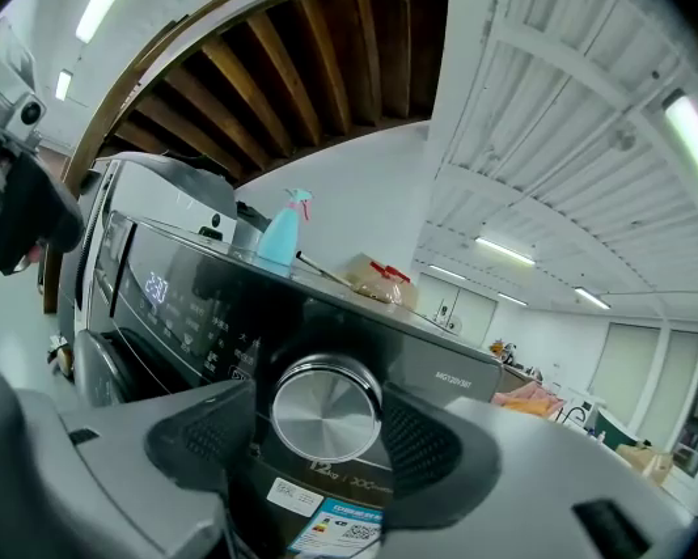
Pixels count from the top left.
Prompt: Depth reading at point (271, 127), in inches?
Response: 50.3 in

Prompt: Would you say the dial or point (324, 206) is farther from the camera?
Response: point (324, 206)

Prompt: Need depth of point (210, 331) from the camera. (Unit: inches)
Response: 4.0 in

